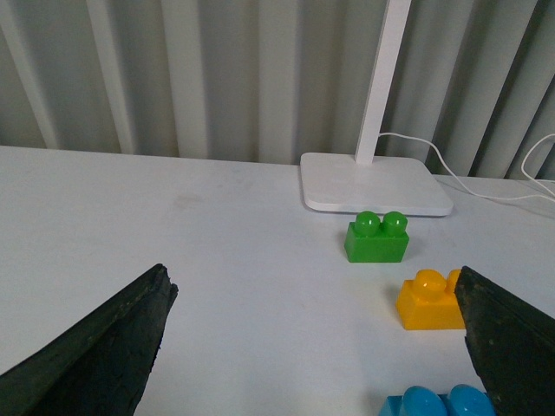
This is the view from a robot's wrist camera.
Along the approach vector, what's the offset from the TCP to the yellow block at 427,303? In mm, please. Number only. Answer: 147
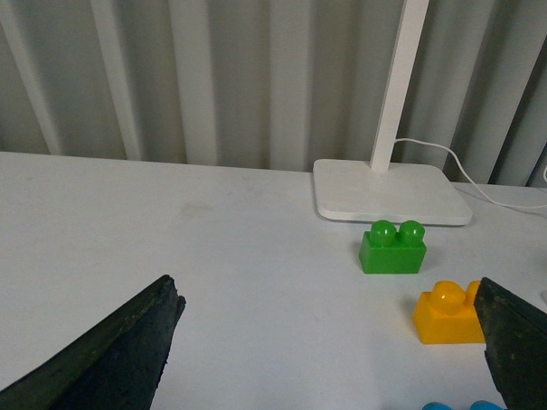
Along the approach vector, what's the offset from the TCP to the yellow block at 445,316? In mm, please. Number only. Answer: 148
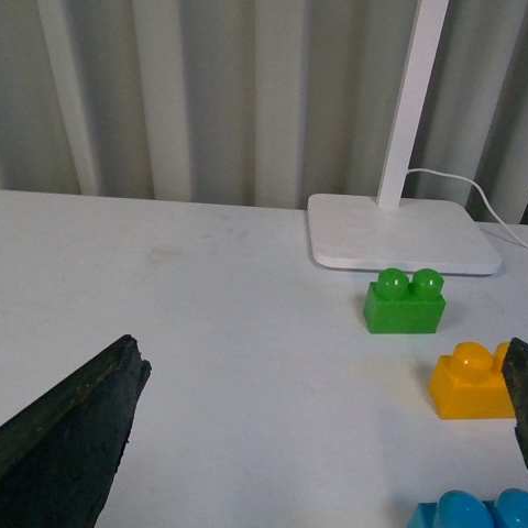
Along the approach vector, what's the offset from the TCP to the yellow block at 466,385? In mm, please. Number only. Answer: 148
